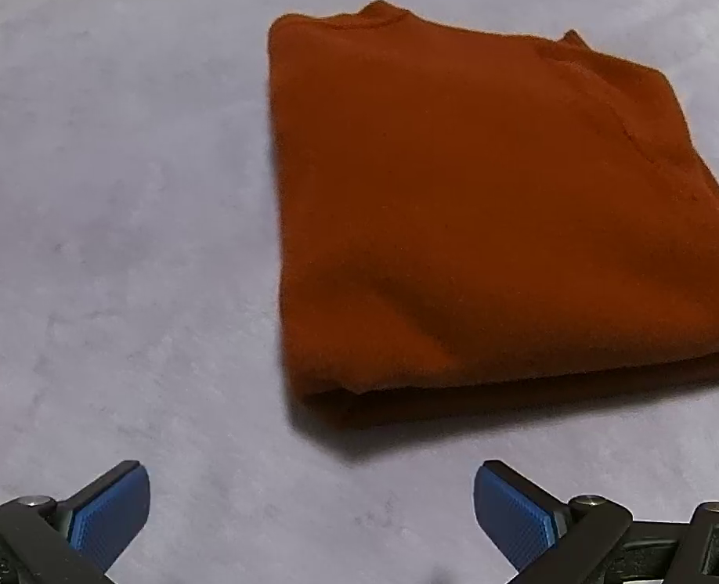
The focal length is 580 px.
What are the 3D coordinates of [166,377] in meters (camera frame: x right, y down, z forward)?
(-0.081, 0.036, 0.235)

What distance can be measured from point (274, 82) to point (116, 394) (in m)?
0.170

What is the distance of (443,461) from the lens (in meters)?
0.215

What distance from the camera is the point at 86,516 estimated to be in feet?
0.314

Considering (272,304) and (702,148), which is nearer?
(272,304)

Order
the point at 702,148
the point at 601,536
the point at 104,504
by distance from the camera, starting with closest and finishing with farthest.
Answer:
the point at 601,536, the point at 104,504, the point at 702,148

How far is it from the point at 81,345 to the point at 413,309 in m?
0.152

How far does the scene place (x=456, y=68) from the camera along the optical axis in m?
0.282

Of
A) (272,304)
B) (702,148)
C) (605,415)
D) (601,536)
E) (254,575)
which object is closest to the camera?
(601,536)

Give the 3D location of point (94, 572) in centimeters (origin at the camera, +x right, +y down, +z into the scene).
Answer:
(-3.7, 3.9, 6.9)

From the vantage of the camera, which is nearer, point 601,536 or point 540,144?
point 601,536

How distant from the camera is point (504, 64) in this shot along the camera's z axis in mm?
293

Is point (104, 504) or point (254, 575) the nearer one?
point (104, 504)

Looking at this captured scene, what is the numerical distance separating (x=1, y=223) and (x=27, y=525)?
10.69 inches

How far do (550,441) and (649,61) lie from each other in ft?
1.034

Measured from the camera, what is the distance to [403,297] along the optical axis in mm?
204

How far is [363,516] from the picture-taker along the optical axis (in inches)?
8.02

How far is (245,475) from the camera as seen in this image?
0.212 meters

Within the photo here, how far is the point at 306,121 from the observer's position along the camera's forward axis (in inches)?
10.09

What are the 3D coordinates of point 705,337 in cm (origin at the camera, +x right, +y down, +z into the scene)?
(14.3, 1.6, 21.1)

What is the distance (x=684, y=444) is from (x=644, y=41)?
32.6cm

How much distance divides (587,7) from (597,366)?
348 millimetres

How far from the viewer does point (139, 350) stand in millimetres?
243
